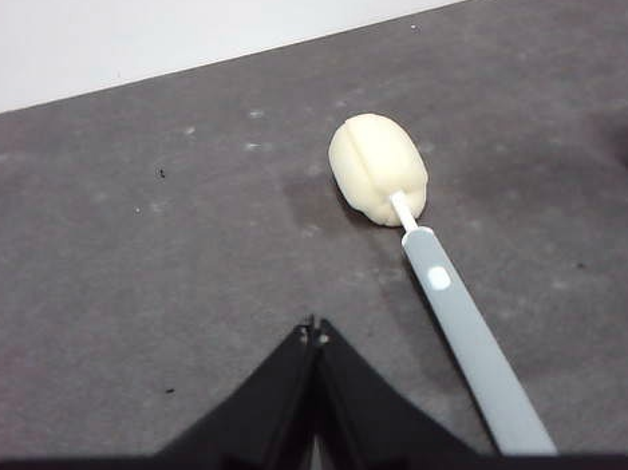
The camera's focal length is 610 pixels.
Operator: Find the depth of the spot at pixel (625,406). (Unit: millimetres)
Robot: 245
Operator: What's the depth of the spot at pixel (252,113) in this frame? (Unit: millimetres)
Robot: 570
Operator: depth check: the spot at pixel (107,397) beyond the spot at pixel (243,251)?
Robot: No
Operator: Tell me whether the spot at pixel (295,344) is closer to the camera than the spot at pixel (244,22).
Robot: Yes
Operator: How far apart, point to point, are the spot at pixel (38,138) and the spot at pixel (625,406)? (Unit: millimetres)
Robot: 561
